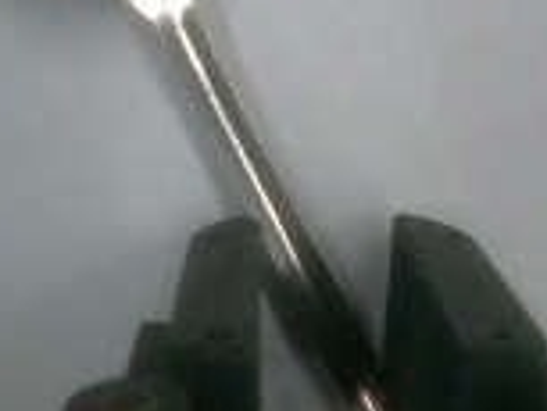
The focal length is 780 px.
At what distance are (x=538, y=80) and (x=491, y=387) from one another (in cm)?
5.9

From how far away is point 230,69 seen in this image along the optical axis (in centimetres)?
11.0

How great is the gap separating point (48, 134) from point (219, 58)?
0.03 meters

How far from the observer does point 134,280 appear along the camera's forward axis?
11.1cm

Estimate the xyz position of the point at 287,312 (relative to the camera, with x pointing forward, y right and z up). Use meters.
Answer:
(0.113, 0.002, -0.016)

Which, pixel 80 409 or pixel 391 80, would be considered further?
pixel 391 80

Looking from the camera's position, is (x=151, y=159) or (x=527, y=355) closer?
(x=527, y=355)

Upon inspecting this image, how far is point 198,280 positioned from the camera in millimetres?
81

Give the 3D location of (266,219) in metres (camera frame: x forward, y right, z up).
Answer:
(0.111, -0.001, -0.002)

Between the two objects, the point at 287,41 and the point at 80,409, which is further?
the point at 287,41

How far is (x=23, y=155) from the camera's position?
0.11 metres

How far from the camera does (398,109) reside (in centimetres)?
11.3

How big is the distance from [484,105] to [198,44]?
42mm

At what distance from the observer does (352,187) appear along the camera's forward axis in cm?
11.3

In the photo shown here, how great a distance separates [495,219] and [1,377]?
0.247ft

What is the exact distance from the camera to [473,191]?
0.12m

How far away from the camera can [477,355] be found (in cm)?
7.0

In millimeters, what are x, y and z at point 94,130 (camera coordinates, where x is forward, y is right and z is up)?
(109, -25, 10)

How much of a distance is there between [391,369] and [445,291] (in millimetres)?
19

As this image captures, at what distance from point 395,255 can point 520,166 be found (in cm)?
2.4

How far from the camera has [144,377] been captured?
0.07m
